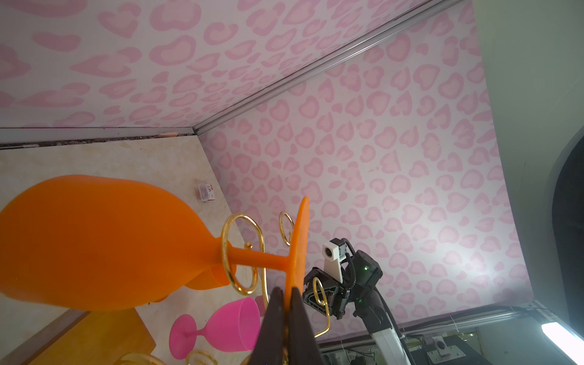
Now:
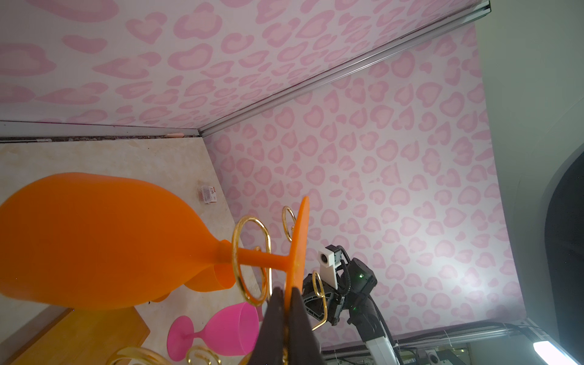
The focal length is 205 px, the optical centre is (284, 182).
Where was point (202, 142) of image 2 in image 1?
[197, 140]
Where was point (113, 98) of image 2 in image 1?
[98, 98]
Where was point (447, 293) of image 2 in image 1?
[452, 279]
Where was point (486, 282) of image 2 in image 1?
[492, 266]
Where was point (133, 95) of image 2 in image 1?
[118, 94]
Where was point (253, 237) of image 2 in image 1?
[254, 233]
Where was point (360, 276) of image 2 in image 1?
[365, 268]
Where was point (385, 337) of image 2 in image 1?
[392, 328]
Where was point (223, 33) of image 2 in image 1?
[204, 22]
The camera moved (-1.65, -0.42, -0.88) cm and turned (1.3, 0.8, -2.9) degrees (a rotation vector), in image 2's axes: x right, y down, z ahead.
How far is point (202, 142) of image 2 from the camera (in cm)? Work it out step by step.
Match in image 1: (197, 140)
Lens distortion: small
Without the rotation = (197, 140) rotated by (-1.3, -0.8, 2.9) degrees = (196, 140)
Parallax in x = 196 − 202 = -6 px, too small to triangulate
Depth by eye ≈ 73.0 cm
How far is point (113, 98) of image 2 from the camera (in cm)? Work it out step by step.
Match in image 1: (98, 98)
Lens distortion: small
Without the rotation = (98, 98) rotated by (-1.3, -0.8, 2.9) degrees = (99, 93)
Parallax in x = 99 − 113 = -14 px
Pixels from centre = 99 − 284 = -185 px
Depth = (focal length × move right − pixels from centre × move ahead) ÷ parallax = (205 × (-1.65) − (-185) × (-0.88)) ÷ (-14) = (-338.25 − 162.8) ÷ (-14) = -501.05 ÷ (-14) = 35.8 cm
